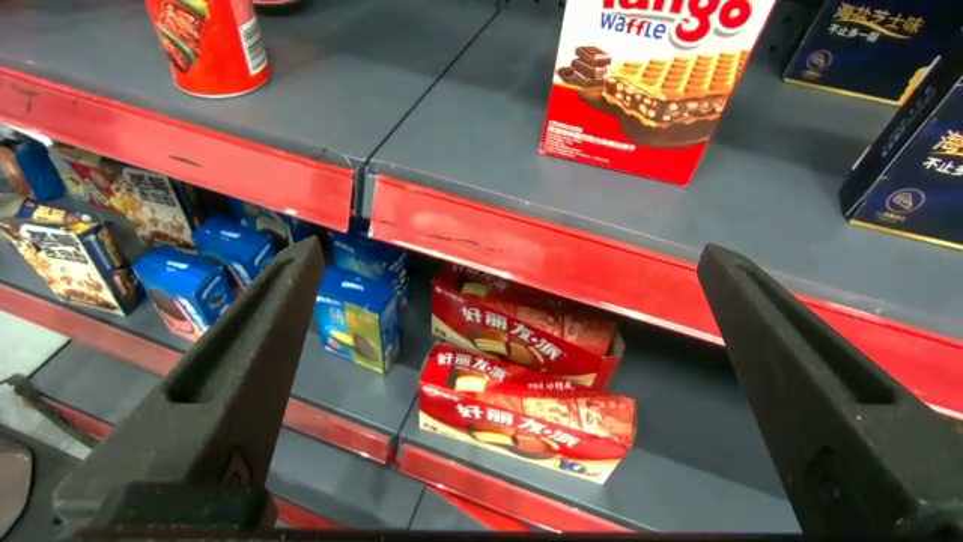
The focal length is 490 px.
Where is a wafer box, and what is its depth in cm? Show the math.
Location: (653, 53)
Edge pixels: (557, 60), (731, 93)
Size in pixels = √((731 - 557)² + (93 - 60)²) = 177 px
Real size ≈ 9.8 cm
Depth = focal length · real size / size in pixels = 490 · 9.8 / 177 = 27.1 cm
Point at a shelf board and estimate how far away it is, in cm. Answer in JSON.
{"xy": [557, 223], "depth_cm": 29.7}
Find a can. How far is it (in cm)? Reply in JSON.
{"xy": [208, 32], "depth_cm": 32.1}
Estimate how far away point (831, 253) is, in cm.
28.3
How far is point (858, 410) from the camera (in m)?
0.075
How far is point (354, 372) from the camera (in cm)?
66.7
